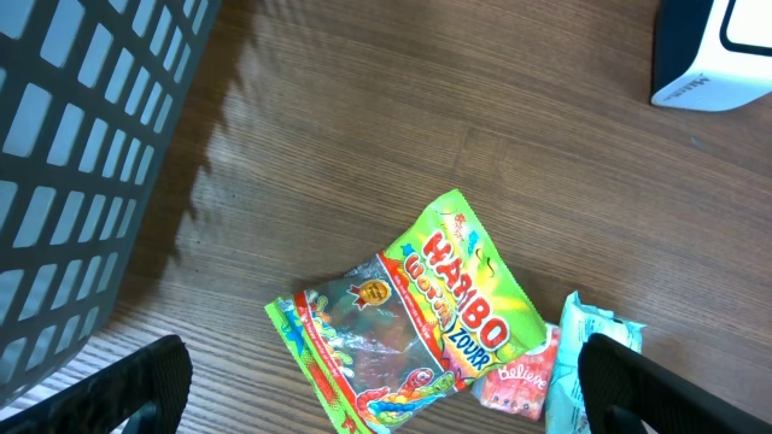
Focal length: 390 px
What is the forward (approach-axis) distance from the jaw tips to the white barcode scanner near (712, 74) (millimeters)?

I'd say 257 mm.

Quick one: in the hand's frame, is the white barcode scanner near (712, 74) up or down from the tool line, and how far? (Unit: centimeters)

It's 3.9 cm up in the gripper's frame.

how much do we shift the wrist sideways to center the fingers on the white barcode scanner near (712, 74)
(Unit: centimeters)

Maybe 25.9 cm to the right.

